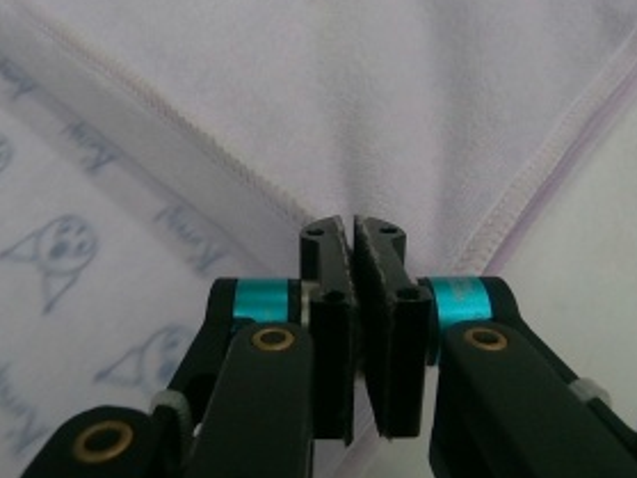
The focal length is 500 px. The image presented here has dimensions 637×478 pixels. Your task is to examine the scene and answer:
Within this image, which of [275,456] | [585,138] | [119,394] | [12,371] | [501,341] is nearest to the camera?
[275,456]

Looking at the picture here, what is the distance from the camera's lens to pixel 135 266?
0.422 feet

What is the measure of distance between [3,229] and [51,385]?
0.168 feet

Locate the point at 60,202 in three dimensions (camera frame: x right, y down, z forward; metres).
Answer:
(-0.079, -0.011, 0.148)

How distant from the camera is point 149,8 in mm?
194

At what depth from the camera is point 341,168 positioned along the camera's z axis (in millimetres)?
148

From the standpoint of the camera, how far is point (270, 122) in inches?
6.35

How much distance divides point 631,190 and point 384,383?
0.11 metres

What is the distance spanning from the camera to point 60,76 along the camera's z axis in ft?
0.57

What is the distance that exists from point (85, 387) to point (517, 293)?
0.360 feet

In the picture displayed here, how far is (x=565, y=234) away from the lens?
138mm

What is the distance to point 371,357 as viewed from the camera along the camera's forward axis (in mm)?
86

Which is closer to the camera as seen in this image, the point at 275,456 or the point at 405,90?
the point at 275,456

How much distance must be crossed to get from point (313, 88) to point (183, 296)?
88 mm

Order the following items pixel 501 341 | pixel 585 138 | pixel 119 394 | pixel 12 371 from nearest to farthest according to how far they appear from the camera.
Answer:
pixel 501 341, pixel 119 394, pixel 12 371, pixel 585 138

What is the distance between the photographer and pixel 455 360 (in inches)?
2.68

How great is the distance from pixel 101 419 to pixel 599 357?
0.11 meters

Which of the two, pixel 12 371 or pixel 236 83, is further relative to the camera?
pixel 236 83

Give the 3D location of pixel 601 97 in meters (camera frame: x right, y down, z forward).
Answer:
(0.089, -0.045, 0.160)

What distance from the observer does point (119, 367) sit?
11.1 centimetres

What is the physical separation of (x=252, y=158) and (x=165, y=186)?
29mm

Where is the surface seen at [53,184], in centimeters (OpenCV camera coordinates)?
(-8.5, -1.8, 15.4)

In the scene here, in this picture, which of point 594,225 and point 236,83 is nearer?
point 594,225
